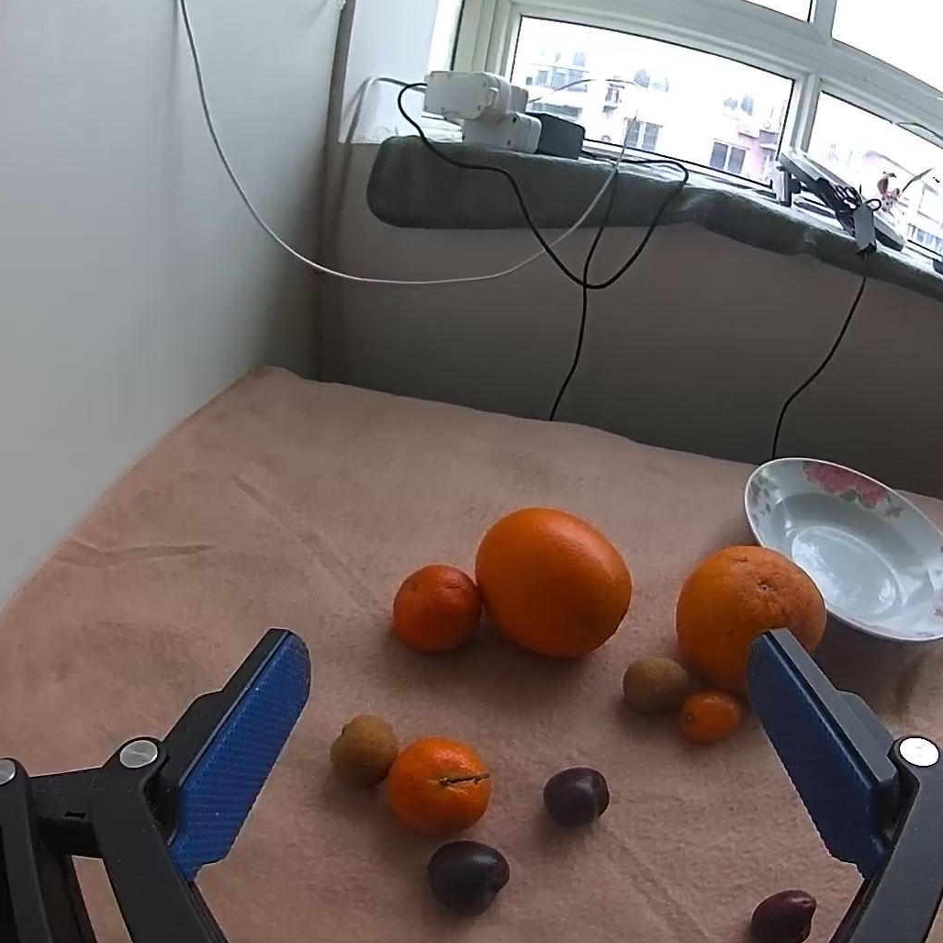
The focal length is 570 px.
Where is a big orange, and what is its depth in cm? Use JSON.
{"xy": [551, 579], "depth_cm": 24.0}
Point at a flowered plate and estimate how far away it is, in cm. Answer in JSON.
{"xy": [883, 567], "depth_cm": 34.5}
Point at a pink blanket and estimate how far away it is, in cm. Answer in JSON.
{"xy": [291, 505], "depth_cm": 31.9}
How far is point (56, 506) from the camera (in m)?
0.234
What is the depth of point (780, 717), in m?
0.090
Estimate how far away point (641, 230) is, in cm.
48.0
